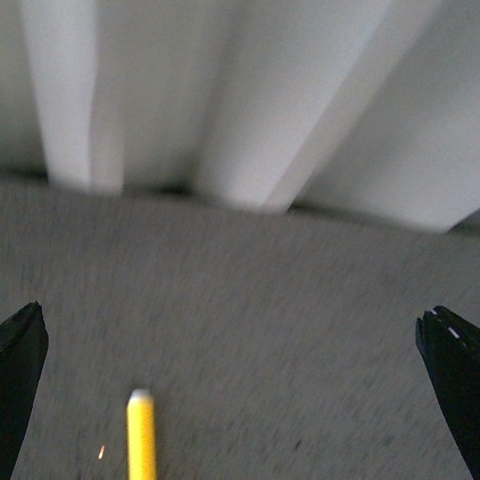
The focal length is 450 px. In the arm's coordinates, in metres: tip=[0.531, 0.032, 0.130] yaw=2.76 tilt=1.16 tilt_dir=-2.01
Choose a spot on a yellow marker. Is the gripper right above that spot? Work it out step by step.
Yellow marker: pixel (140, 407)
Spot straight below the gripper: (150, 463)
Error right in the picture ≈ -0.008 m
Error up in the picture ≈ 0.032 m
Picture right, in the arm's axes = (cos(yaw), sin(yaw)) = (cos(2.76), sin(2.76)) = (-0.928, 0.372)
Picture up, in the arm's axes = (-sin(yaw), cos(yaw)) = (-0.372, -0.928)
Move = error right · picture right + error up · picture up = -0.008 · (-0.928, 0.372) + 0.032 · (-0.372, -0.928) = (-0.004, -0.033) m
Goal = tip + move = (0.531, 0.032) + (-0.004, -0.033) = (0.527, -0.001) m
Distance to move = √((-0.004)² + (-0.033)²) = 0.033 m
Lined up (within 0.02 m)? 0.033 ≥ 0.02, so no
